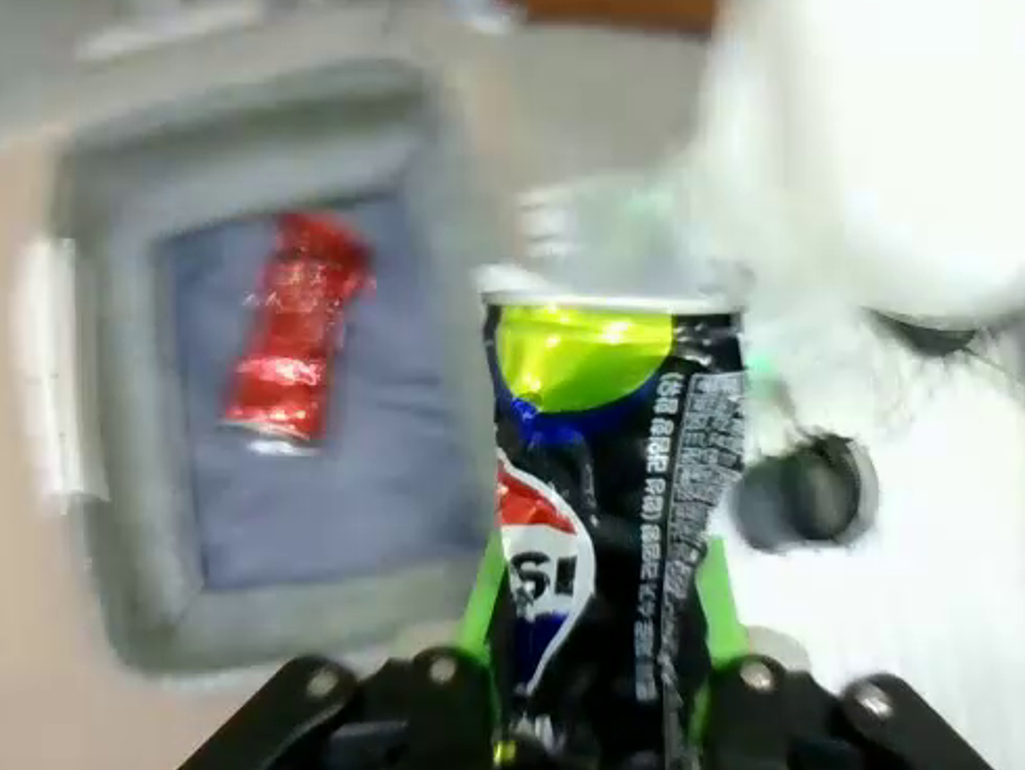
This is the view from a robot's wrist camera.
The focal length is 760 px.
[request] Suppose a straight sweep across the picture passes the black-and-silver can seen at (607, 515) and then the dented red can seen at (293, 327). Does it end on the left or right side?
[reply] left
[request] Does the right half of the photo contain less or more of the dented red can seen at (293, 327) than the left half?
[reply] less
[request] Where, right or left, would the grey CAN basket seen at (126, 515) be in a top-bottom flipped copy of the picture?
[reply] left
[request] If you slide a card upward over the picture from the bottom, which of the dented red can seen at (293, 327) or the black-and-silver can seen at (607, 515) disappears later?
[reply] the dented red can
